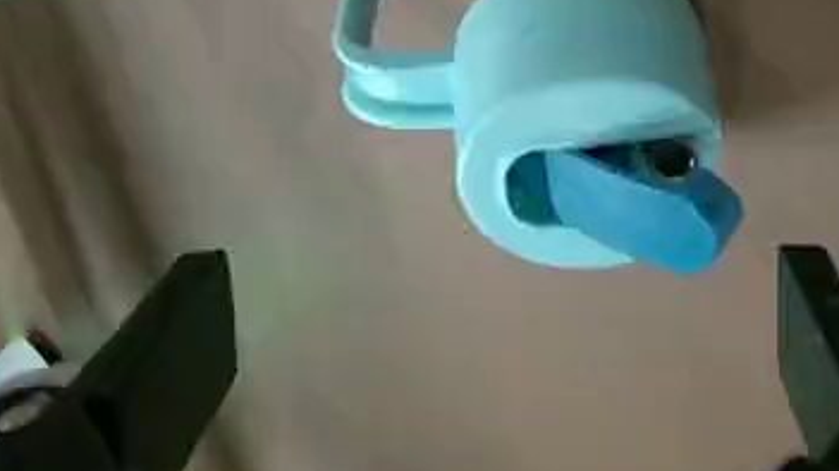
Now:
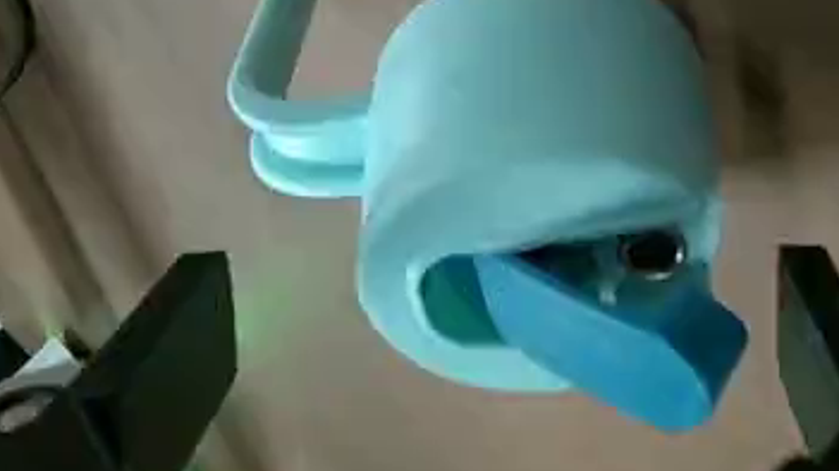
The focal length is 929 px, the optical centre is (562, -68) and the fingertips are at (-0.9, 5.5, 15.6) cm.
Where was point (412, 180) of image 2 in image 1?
[502, 98]
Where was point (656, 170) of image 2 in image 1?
[680, 96]
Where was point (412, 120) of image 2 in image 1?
[496, 59]
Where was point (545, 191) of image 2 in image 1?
[601, 106]
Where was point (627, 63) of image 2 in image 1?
[656, 24]
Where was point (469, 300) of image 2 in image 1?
[537, 193]
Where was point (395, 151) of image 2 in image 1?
[485, 81]
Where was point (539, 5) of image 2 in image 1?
out of view
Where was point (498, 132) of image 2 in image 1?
[566, 65]
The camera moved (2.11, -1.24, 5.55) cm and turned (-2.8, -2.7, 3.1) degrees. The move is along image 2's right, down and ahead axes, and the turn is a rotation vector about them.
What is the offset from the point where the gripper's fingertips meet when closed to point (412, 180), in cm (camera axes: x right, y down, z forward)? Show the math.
In image 1: (502, 98)
Lens distortion: small
Without the rotation = (502, 98) rotated by (2.8, 2.7, -3.1) degrees = (554, 53)
Shift in x = 554 − 412 = 142 px
Pixels from centre = 554 − 562 = -8 px
Depth = (focal length × move right − pixels from centre × move ahead) / shift = (929 × 2.11 − (-8) × 5.55) / 142 = (1960.19 − (-44.4)) / 142 = 2004.59 / 142 = 14.1 cm
Right of the camera = (x − centre x) × depth / focal length = (412 − 562) × 14.1 / 929 = -2.3 cm
Down from the camera = (y − centre y) × depth / focal length = (180 − (-68)) × 14.1 / 929 = 3.8 cm
Offset = (right, down, depth) − fingertips = (-2.3, 3.8, 14.1) − (-0.9, 5.5, 15.6) = (-1.4, -1.7, -1.5) cm
Between the fingers? no
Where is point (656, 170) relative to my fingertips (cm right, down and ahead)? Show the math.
In image 1: (680, 96)
Lens distortion: small
Without the rotation = (680, 96) rotated by (2.8, 2.7, -3.1) degrees = (731, 43)
Shift in y = 43 − 170 = -127 px
Pixels from centre = 43 − (-68) = 111 px
Depth = (focal length × move down − pixels from centre × move ahead) / shift = (929 × (-1.24) − 111 × 5.55) / (-127) = (-1151.96 − 616.05) / (-127) = -1768.01 / (-127) = 13.9 cm
Right of the camera = (x − centre x) × depth / focal length = (656 − 562) × 13.9 / 929 = 1.4 cm
Down from the camera = (y − centre y) × depth / focal length = (170 − (-68)) × 13.9 / 929 = 3.6 cm
Offset = (right, down, depth) − fingertips = (1.4, 3.6, 13.9) − (-0.9, 5.5, 15.6) = (2.3, -1.9, -1.7) cm
Between the fingers? no
